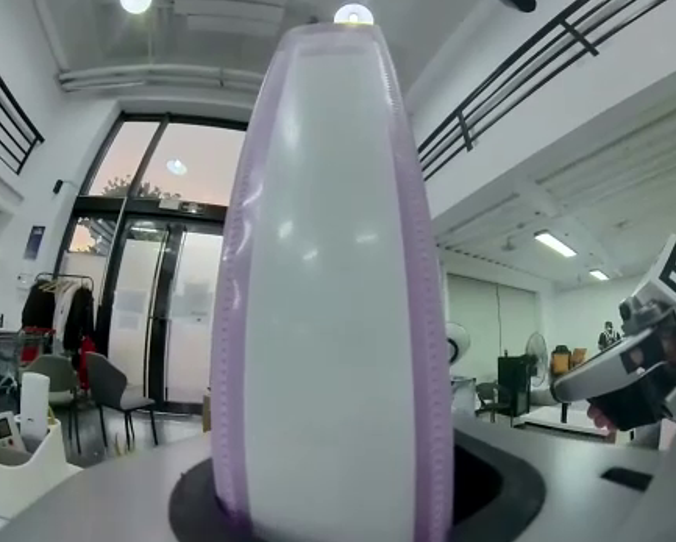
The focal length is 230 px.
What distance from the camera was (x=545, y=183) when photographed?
1911 mm

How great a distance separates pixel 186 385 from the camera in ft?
8.014

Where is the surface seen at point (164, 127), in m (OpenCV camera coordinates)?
(-2.881, -2.435, 3.195)

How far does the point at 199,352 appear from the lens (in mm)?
2602

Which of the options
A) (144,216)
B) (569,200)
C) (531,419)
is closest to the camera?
(531,419)

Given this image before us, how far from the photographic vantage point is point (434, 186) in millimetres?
2533

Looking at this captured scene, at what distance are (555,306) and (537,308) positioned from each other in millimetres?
631

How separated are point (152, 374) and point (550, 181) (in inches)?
197.16

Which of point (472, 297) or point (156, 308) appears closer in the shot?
point (156, 308)

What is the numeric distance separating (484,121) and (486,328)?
11.655 ft

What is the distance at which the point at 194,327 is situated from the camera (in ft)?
8.723

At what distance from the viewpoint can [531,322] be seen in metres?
4.514

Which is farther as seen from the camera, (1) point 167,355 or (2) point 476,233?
(2) point 476,233

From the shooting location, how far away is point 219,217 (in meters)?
3.073

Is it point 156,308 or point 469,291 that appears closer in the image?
point 156,308

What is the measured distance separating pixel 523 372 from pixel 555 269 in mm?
2685

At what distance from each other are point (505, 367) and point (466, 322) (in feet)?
3.440

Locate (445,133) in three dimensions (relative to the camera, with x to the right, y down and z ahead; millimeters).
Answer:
(1362, -1829, 2702)

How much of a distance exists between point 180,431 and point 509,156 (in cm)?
401.9

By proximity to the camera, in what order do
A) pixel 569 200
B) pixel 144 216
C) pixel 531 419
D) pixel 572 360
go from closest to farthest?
pixel 531 419
pixel 569 200
pixel 144 216
pixel 572 360

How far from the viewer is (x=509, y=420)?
2.674 m

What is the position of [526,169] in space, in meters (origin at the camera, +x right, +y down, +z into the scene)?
(1.549, -0.896, 1.567)

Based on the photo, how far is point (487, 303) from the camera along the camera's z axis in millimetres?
4090
